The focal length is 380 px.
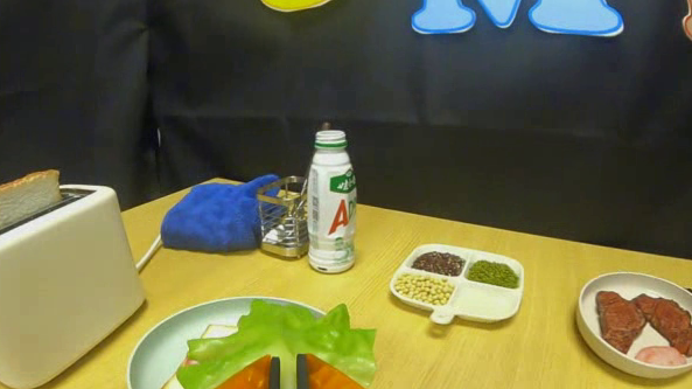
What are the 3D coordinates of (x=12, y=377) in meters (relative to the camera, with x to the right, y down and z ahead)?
(-0.305, 0.199, 0.212)

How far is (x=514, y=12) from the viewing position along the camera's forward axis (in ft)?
1.629

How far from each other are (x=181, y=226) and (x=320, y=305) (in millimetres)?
288

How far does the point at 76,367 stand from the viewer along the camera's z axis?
0.289 meters

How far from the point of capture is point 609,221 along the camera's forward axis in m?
0.530

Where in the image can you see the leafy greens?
[281, 334]

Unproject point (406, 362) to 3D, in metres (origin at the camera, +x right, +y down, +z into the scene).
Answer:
(0.065, 0.187, 0.339)

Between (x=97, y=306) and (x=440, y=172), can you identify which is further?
(x=440, y=172)

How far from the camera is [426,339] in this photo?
374mm

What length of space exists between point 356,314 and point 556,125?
17.34 inches

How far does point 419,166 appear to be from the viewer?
680 mm

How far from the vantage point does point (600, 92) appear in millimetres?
472

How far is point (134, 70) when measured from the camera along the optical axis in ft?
3.186

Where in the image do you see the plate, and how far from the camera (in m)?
(151,352), 0.310 m

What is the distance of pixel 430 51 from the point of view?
60.2 centimetres

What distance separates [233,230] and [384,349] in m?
0.324

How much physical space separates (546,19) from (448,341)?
535 millimetres

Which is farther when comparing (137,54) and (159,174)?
(159,174)

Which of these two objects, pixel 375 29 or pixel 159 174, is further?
pixel 159 174
